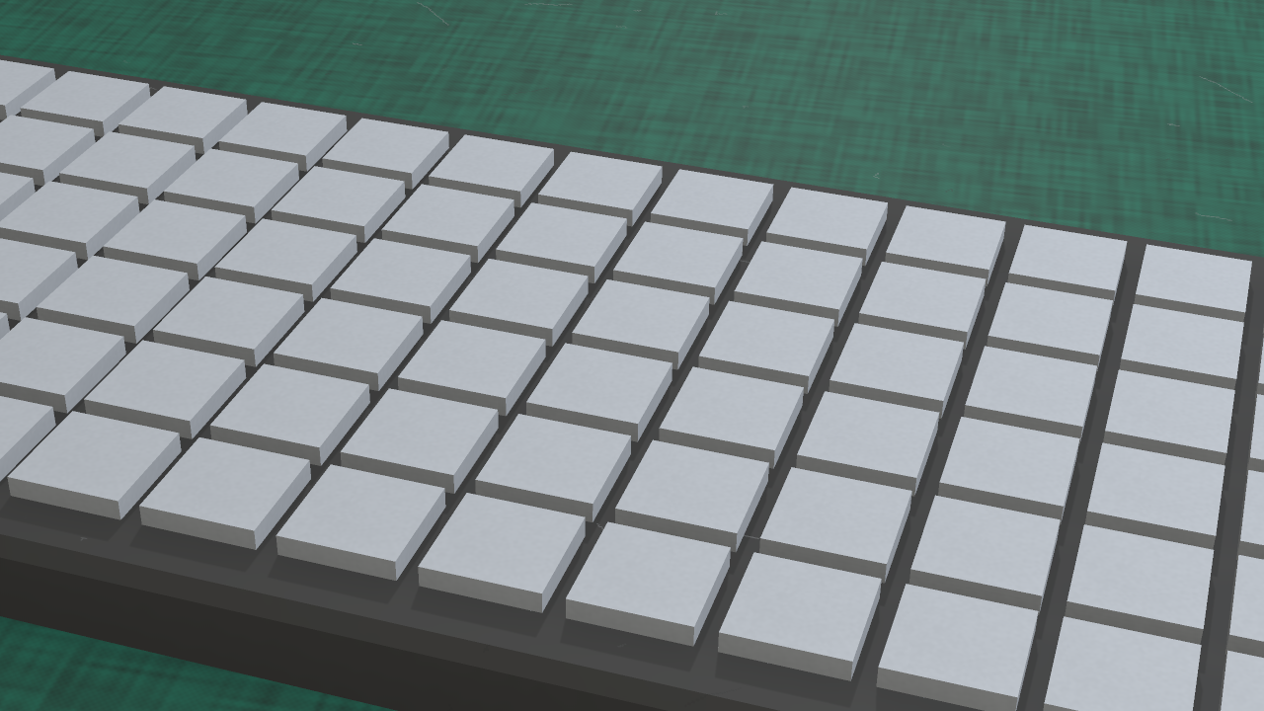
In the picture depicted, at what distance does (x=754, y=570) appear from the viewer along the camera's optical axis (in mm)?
251

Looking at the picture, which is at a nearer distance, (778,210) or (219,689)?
(219,689)

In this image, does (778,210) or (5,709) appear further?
(778,210)

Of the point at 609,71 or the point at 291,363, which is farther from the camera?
the point at 609,71

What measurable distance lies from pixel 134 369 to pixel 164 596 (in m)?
0.045

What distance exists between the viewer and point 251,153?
0.345 metres

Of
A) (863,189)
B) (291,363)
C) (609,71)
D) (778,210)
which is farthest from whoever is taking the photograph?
(609,71)

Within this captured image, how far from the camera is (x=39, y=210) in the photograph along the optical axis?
324 mm

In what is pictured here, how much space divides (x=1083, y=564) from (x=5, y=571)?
135 millimetres

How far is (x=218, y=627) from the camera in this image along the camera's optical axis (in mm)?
253

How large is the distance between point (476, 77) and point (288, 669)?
18.2 cm

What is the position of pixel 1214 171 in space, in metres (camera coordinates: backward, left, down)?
(-0.379, -0.107, -0.034)

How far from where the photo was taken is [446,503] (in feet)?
0.874

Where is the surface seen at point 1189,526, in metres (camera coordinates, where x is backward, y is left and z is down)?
(-0.260, -0.070, 0.022)

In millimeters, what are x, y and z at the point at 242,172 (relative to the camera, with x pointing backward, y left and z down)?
(-336, 64, -30)

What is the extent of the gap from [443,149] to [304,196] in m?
0.030

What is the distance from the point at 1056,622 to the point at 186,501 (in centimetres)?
10.9

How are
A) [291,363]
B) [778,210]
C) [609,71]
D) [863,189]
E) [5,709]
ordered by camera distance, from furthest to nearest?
1. [609,71]
2. [863,189]
3. [778,210]
4. [291,363]
5. [5,709]

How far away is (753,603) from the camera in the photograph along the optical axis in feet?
0.805

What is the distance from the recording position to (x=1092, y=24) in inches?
17.15

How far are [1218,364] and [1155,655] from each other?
0.067m

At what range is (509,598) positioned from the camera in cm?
24.8

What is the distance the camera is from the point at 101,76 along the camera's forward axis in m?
0.366
